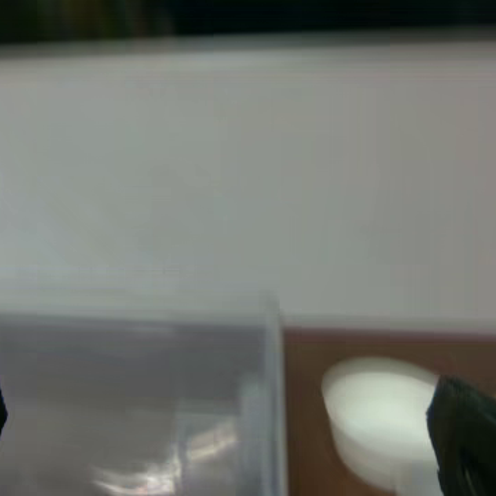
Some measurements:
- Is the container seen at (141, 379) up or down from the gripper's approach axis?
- Down.
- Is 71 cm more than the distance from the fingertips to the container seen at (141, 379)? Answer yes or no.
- Yes.
